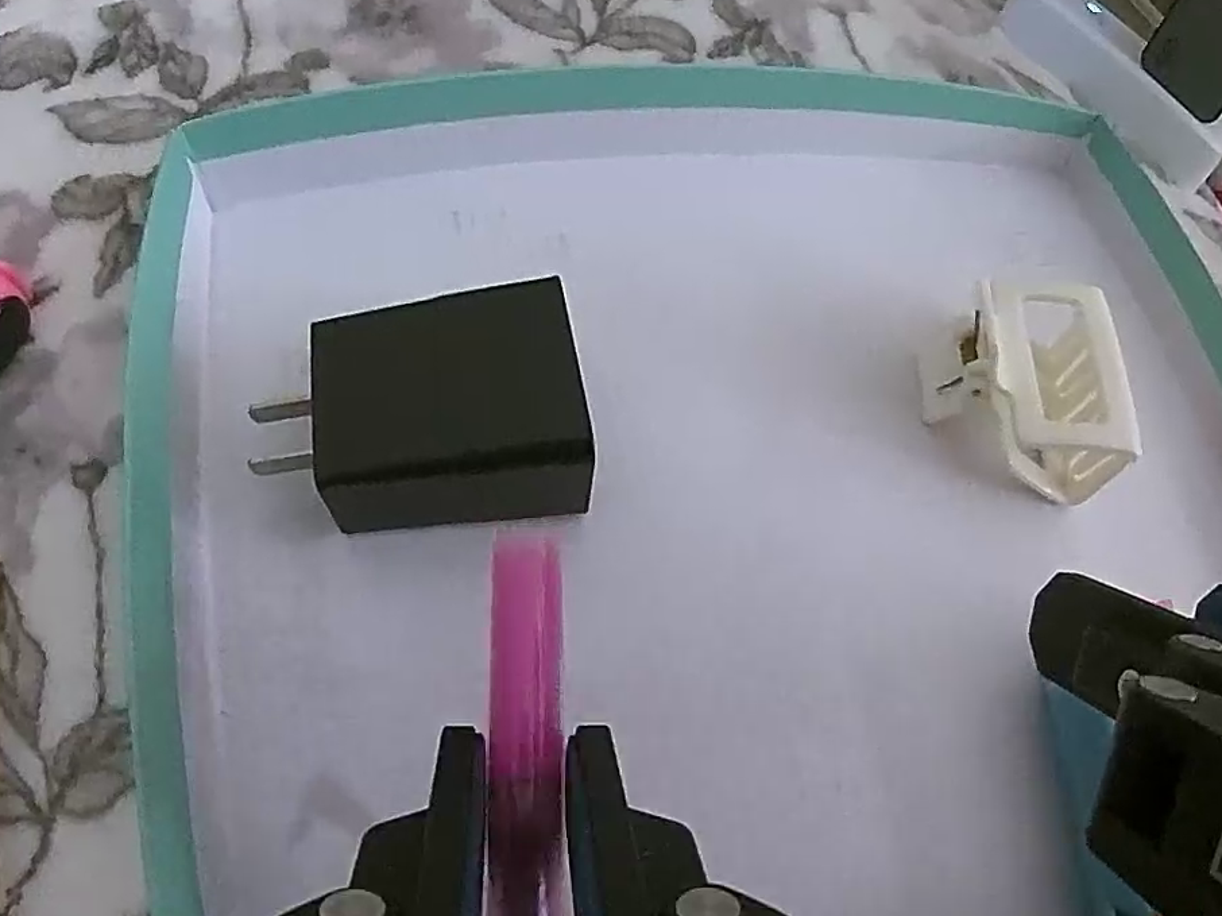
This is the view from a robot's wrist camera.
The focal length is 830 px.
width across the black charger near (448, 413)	50 mm.
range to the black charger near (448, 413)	147 mm.
